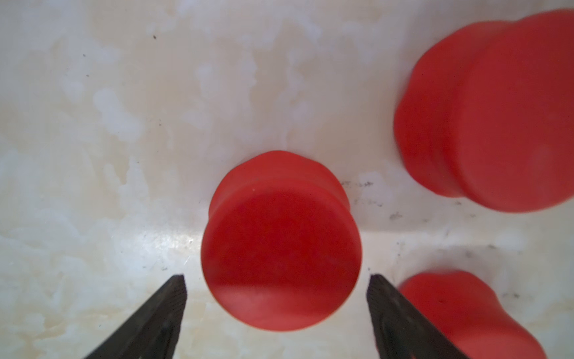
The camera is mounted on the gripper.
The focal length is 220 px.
1. Depth to pixel [180, 347], please.
about 138 mm
2. Tell me how far into the scene pixel [309, 35] sits, measured from the camera.
about 93 mm
3. Check which of pixel [170, 62] and pixel [254, 334] is farther from the camera.
pixel [254, 334]
4. Calculate the distance from pixel [170, 62] to pixel [37, 6].
about 57 mm
5. Please estimate how far pixel [180, 347] lies from pixel [254, 334].
about 46 mm
6. At what distance from the camera does pixel [37, 6] appear?
about 83 mm
7. Pixel [229, 284] — depth?
about 90 mm
